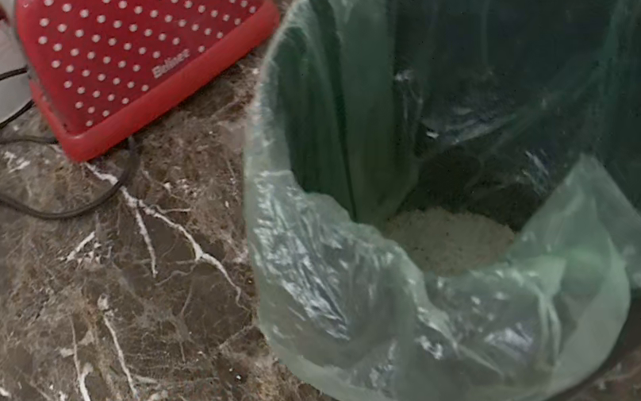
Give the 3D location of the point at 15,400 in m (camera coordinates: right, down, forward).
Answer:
(-0.271, 0.167, 0.413)

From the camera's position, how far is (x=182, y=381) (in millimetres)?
426

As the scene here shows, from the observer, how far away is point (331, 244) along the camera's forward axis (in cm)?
20.4

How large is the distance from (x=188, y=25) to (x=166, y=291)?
0.256 m

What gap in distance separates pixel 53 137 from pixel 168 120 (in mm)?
135

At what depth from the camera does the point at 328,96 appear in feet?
1.028

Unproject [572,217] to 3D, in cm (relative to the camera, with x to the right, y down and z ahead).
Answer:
(7.5, 0.7, 20.1)

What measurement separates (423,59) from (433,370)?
215mm

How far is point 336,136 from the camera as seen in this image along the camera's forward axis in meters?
0.337

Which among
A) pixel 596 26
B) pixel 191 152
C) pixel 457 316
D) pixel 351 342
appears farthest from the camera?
pixel 191 152

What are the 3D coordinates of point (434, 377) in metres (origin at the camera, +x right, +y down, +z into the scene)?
(0.034, 0.053, 0.182)

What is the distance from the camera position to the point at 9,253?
50.1 centimetres

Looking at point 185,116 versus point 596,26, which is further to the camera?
point 185,116

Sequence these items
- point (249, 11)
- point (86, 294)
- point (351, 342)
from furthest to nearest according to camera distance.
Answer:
point (249, 11) → point (86, 294) → point (351, 342)

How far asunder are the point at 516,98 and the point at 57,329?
395 millimetres

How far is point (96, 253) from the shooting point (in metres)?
0.498

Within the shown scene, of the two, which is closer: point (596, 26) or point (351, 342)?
point (351, 342)

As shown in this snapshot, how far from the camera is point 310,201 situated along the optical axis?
0.211 meters

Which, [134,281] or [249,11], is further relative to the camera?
[249,11]

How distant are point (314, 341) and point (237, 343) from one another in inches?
9.69

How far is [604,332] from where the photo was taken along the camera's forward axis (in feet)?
0.577

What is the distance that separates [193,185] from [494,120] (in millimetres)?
274

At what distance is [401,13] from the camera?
1.069ft
